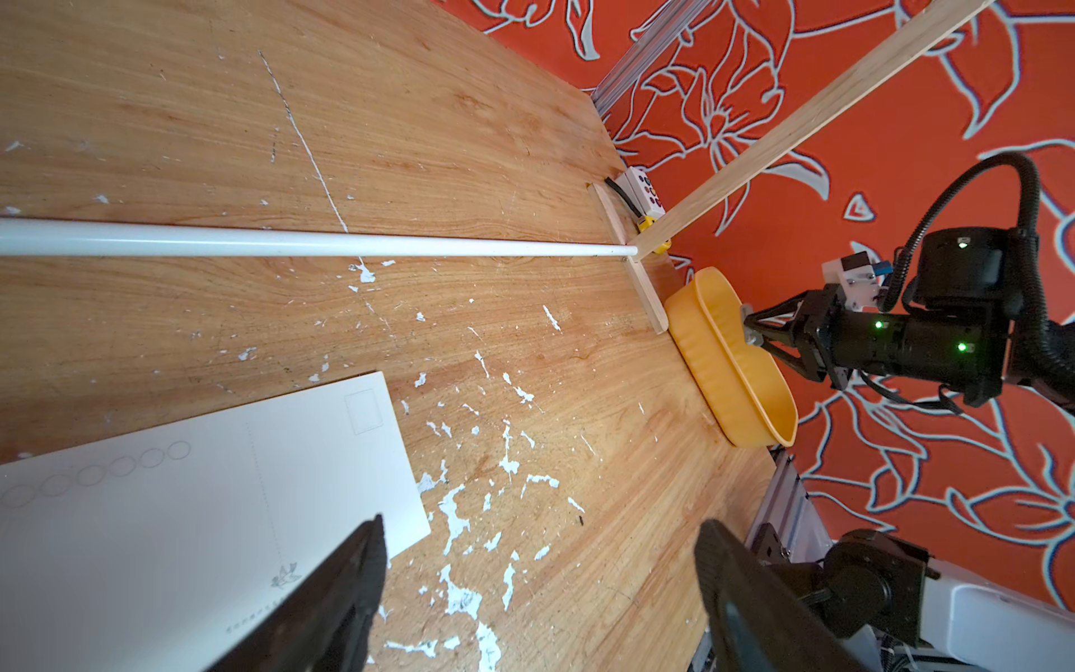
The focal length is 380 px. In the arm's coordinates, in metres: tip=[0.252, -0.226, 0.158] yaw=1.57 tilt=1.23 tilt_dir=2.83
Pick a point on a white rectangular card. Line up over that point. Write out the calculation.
White rectangular card: at (166, 528)
Going straight down, the gripper lands at: (351, 581)
Gap right in the image ≈ -0.077 m
Gap up in the image ≈ 0.013 m
Image right, in the arm's axes = (cos(yaw), sin(yaw)) = (cos(1.57), sin(1.57)) = (0.001, 1.000)
Image up, in the arm's axes = (-sin(yaw), cos(yaw)) = (-1.000, 0.001)
Move = gap right × image right + gap up × image up = -0.077 × (0.001, 1.000) + 0.013 × (-1.000, 0.001) = (-0.013, -0.077) m
Goal = tip + move = (0.252, -0.226) + (-0.013, -0.077) = (0.239, -0.303) m
Distance to move = √((-0.013)² + (-0.077)²) = 0.078 m
Lined up already (within 0.02 m)? 0.078 ≥ 0.02, so no
